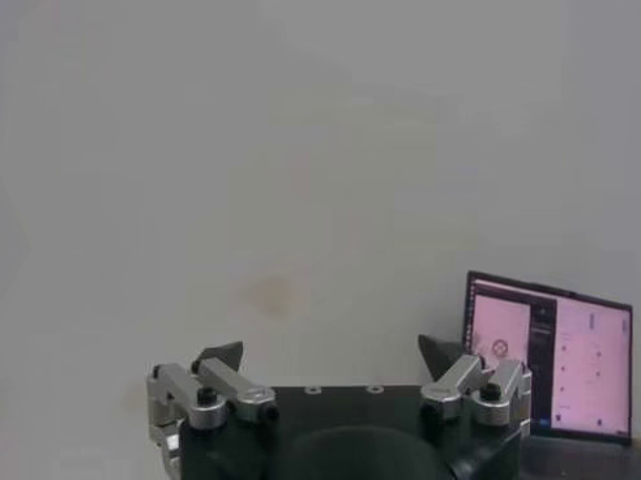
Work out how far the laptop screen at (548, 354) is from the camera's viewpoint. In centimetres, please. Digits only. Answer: 73.0
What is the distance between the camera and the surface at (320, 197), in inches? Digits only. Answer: 28.7
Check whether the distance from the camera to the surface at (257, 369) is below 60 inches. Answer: Yes.
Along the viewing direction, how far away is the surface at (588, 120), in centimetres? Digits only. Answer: 90.4
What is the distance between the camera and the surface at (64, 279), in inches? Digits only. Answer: 24.1
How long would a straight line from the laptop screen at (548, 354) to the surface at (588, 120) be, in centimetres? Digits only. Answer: 50.4
